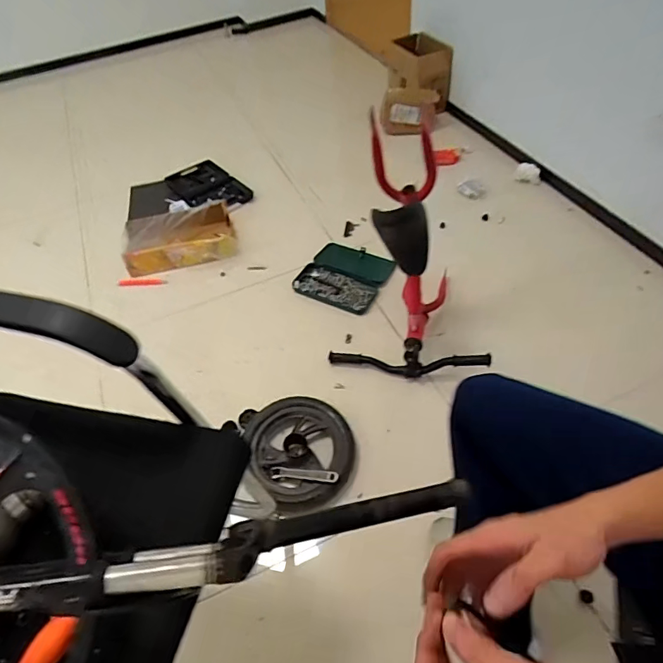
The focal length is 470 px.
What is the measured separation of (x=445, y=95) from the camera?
188.2cm

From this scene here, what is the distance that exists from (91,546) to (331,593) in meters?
0.585

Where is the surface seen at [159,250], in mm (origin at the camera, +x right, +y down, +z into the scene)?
(-550, -257, 1488)

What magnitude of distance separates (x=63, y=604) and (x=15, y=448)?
180 millimetres

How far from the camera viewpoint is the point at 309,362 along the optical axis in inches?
48.55

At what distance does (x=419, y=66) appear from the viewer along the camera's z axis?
5.982 feet

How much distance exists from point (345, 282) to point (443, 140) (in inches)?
31.44

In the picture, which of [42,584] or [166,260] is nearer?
[42,584]

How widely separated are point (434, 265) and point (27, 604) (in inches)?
48.07

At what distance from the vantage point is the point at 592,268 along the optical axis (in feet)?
4.389

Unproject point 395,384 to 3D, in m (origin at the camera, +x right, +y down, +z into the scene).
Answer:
(0.160, 0.134, 1.173)

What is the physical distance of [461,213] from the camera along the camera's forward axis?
156.7 centimetres

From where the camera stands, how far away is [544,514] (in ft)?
1.199

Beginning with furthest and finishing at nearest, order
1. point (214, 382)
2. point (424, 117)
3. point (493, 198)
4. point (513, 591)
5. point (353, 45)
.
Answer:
1. point (353, 45)
2. point (424, 117)
3. point (493, 198)
4. point (214, 382)
5. point (513, 591)

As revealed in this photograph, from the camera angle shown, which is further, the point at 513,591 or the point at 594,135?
the point at 594,135

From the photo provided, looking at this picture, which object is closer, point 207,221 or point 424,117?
point 207,221

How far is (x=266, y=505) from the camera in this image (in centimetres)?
91.7

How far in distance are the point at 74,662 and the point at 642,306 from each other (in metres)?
1.407

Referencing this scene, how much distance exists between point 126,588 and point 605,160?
5.029 feet

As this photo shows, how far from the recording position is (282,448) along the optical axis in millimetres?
1087

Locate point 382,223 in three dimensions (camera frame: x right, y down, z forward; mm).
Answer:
(102, -217, 931)

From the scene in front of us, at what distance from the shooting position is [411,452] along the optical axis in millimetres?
1065

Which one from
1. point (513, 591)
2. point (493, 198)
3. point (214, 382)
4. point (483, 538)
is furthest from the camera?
point (493, 198)
